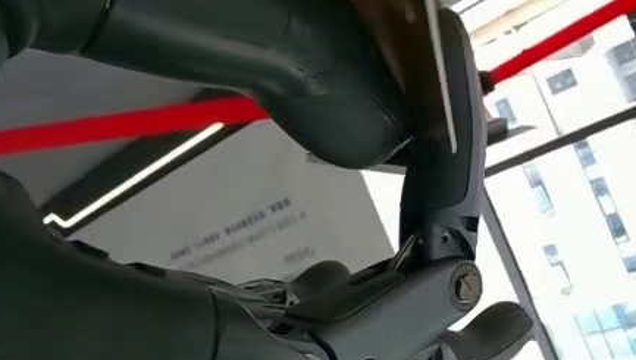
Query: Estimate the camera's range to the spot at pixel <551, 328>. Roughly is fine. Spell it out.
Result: Four hundred twelve centimetres.
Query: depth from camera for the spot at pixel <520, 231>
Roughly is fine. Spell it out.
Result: Four hundred fifteen centimetres.
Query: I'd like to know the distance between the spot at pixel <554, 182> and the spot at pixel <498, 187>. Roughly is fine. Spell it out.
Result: Forty centimetres.
